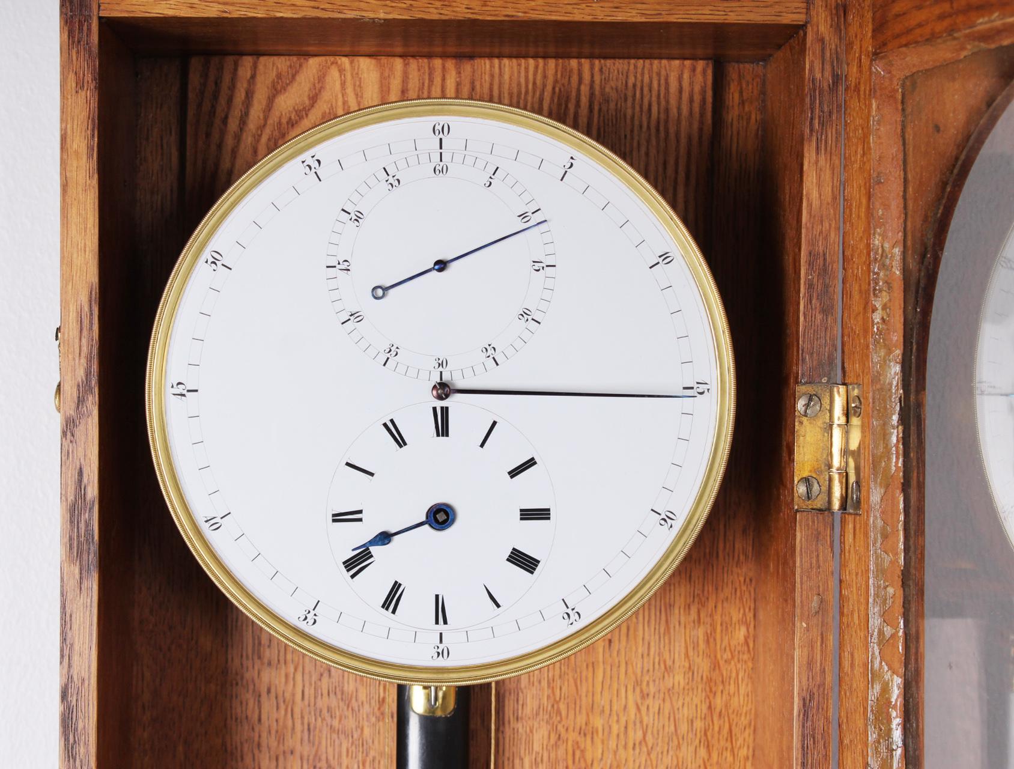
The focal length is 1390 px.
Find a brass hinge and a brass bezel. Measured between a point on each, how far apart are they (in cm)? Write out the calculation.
Brass hinge: pixel (828, 447), depth ≈ 59.2 cm
Brass bezel: pixel (368, 662), depth ≈ 58.3 cm
Difference in the image plane ≈ 21.5 cm
Depth difference = 59.2 - 58.3 = 0.9 cm
Distance = √(difference in the image plane² + depth difference²) = √(21.5² + 0.9²) = 21.5 cm
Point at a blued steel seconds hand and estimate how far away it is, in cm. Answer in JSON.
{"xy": [445, 262], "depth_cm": 60.0}
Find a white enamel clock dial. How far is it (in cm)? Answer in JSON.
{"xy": [441, 393], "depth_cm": 59.2}
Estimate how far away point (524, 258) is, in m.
0.602
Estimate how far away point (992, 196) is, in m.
0.557
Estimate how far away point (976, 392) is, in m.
0.559
